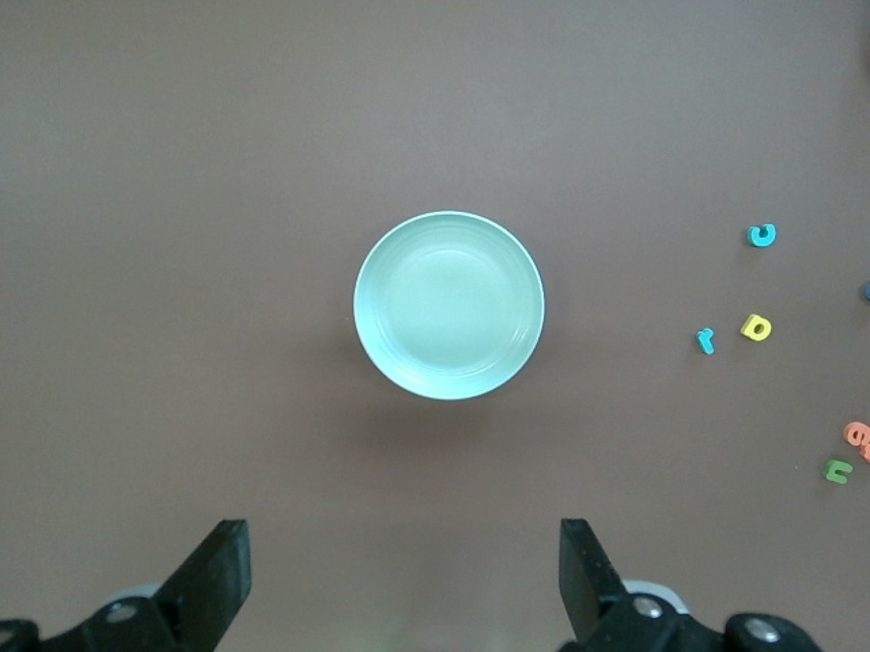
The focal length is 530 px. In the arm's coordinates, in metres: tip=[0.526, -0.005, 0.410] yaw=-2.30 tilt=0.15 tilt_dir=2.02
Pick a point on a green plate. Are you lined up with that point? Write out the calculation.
Green plate: at (449, 298)
Going straight down, the gripper lands at: (451, 301)
Offset right in the picture ≈ -0.003 m
Offset up in the picture ≈ 0.004 m
Picture right, in the arm's axes = (cos(yaw), sin(yaw)) = (cos(-2.30), sin(-2.30)) = (-0.666, -0.746)
Picture up, in the arm's axes = (-sin(yaw), cos(yaw)) = (0.746, -0.666)
Move = offset right × picture right + offset up × picture up = -0.003 × (-0.666, -0.746) + 0.004 × (0.746, -0.666) = (0.005, 0.000) m
Goal = tip + move = (0.526, -0.005) + (0.005, 0.000) = (0.531, -0.005) m
Length of the move = √(0.005² + 0.000²) = 0.005 m
Lined up (within 0.02 m)? 0.005 < 0.02, so yes
